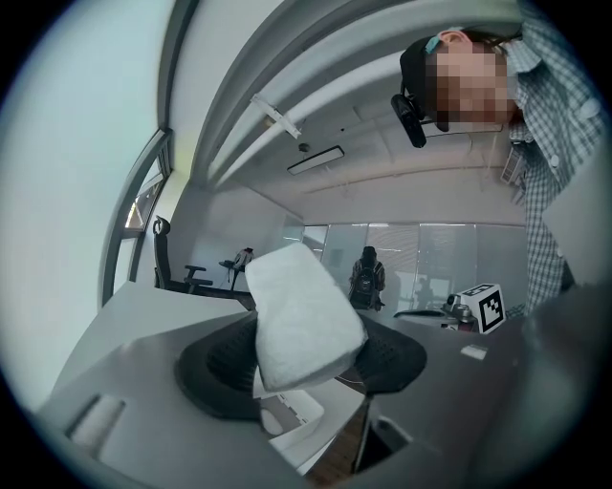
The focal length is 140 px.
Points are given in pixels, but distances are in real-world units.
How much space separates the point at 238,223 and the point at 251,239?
19.04 inches

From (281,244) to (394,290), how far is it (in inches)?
115.80

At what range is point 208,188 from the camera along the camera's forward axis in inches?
94.38

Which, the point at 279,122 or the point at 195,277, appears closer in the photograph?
the point at 279,122

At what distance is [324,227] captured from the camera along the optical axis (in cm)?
407.1

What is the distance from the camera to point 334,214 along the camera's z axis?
3864mm

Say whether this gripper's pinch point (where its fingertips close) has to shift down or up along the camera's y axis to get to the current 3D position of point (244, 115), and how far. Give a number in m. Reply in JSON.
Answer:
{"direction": "up", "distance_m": 1.003}

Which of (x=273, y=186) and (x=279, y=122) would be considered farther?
(x=273, y=186)

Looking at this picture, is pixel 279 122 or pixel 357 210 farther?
pixel 357 210

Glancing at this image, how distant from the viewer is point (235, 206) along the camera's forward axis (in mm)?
2998

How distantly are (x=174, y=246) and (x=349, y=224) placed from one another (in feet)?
12.685

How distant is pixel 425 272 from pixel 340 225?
7.315 feet

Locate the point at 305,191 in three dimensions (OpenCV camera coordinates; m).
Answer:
(-0.009, -1.695, 4.541)

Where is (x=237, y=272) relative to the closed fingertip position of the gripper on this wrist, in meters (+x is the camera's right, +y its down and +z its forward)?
(-1.388, 0.543, 2.625)

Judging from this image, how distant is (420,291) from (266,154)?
4234 millimetres

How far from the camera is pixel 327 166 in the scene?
2.942m

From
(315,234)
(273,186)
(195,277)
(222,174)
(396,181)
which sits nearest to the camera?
(222,174)

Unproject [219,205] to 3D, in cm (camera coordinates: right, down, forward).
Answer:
(-182.2, -79.5, 273.6)

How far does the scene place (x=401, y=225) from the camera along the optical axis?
2.675 meters

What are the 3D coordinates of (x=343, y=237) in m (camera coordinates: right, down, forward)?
(0.958, -0.152, 3.569)

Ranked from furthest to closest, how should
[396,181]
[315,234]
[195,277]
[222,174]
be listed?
[315,234] → [396,181] → [195,277] → [222,174]

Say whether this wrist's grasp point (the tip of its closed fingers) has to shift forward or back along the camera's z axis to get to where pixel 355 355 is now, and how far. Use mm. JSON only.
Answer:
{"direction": "back", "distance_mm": 41}

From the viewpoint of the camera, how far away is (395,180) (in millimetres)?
2880

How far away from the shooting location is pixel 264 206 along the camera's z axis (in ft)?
11.560

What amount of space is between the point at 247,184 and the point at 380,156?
2984 millimetres

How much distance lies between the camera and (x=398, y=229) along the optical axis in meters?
2.700

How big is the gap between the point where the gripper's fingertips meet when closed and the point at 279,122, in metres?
1.166
